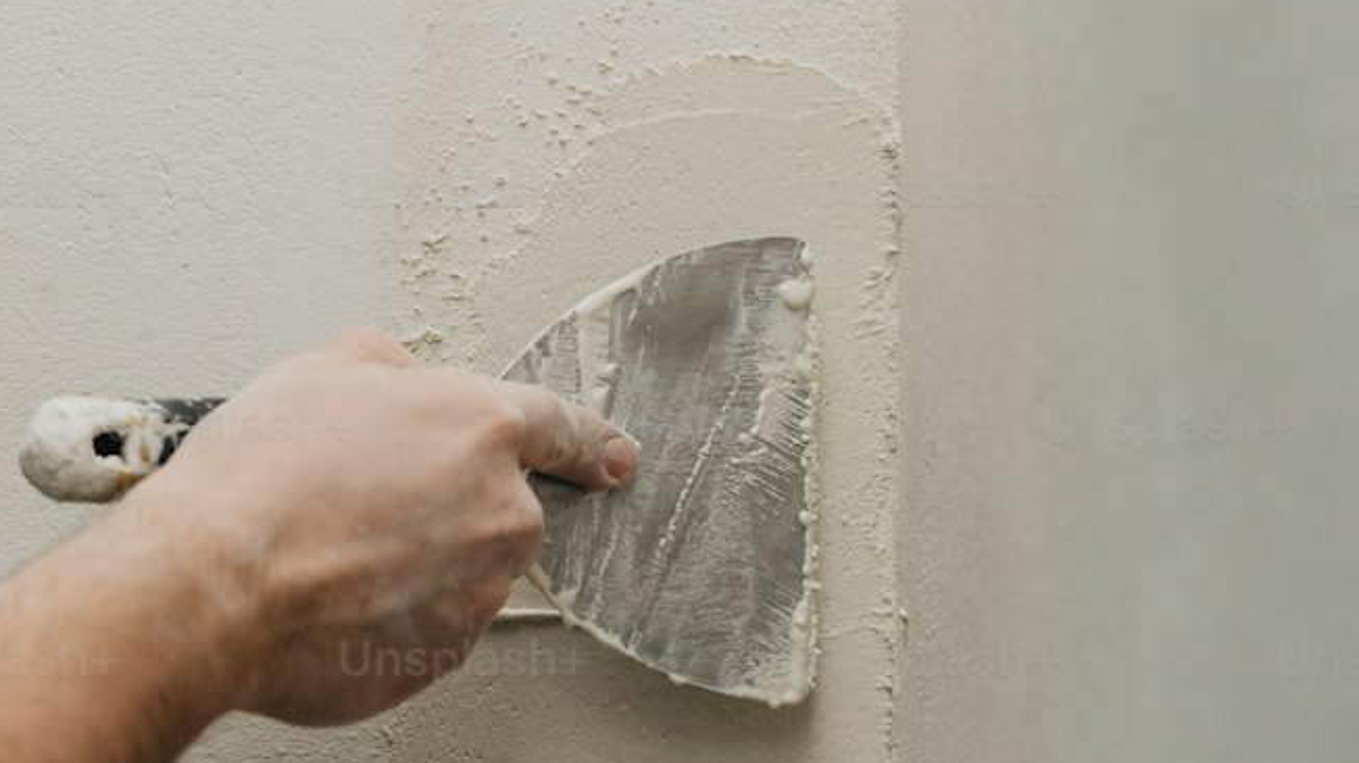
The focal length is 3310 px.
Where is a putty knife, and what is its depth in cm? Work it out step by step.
Position in the image: (686, 490)
Endpoints: (30, 428), (811, 478)
Apparent span = √((811 - 30)² + (478 - 428)²) = 783 px
Physical span ≈ 20.5 cm
Distance from the camera = focal length × physical span / apparent span = 3310 × 20.5 / 783 = 86.7 cm
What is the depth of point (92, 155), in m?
0.914
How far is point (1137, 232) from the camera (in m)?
0.737
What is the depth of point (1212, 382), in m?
0.708
